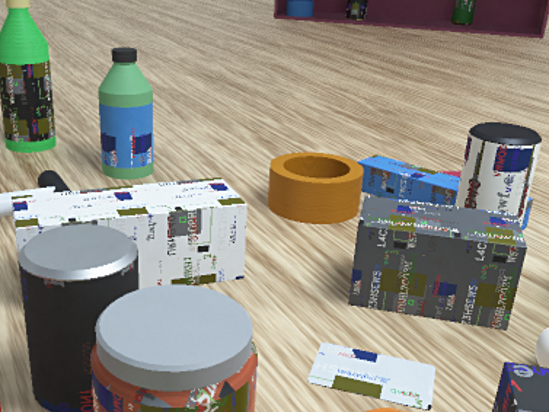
1. Range to the spot at pixel (356, 364)?
(1) 742 millimeters (2) 230 millimeters (3) 340 millimeters (4) 502 millimeters
4
2. What's the range from the camera to the spot at pixel (118, 345)?
(1) 605 millimeters (2) 317 millimeters (3) 1152 millimeters
2
3. Need to know the nearer one: the spot at pixel (79, 310) or the bottle at (125, 118).
(1) the bottle at (125, 118) (2) the spot at pixel (79, 310)
2
